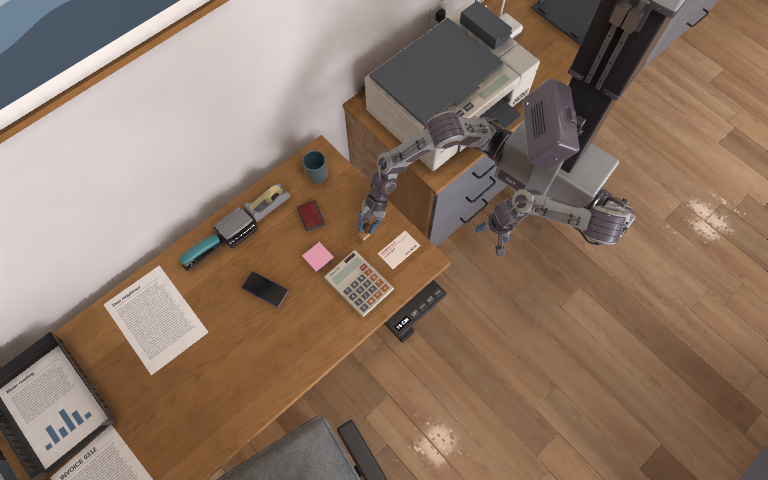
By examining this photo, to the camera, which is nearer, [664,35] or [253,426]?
[253,426]

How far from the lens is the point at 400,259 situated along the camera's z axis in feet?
6.33

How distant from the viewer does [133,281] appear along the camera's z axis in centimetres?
190.1

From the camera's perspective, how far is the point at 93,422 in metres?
1.72

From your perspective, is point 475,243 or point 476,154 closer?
point 476,154

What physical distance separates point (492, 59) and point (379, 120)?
44.6 cm

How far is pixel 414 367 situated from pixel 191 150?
1.34m

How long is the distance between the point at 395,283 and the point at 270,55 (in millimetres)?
803

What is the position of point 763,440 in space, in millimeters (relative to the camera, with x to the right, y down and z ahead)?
(1578, 834, 2401)

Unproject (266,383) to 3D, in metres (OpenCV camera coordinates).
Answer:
(-0.360, 0.440, 1.770)

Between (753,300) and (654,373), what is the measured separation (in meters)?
0.61

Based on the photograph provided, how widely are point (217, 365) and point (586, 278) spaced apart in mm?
1722

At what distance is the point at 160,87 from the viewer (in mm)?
1478

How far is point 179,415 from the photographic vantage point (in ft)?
5.69

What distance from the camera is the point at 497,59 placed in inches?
77.54

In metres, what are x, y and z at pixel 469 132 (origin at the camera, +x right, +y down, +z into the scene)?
(0.237, -0.298, 1.602)

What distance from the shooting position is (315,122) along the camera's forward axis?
2118 mm

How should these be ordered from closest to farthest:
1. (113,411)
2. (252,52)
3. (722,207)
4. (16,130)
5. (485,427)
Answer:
(16,130)
(252,52)
(113,411)
(485,427)
(722,207)

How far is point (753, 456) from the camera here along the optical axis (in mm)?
2377

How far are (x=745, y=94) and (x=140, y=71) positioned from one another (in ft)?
10.05

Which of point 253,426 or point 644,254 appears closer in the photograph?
point 253,426

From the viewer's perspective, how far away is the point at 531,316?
8.570 ft

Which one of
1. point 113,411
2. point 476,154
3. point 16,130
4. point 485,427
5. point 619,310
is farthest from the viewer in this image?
point 619,310
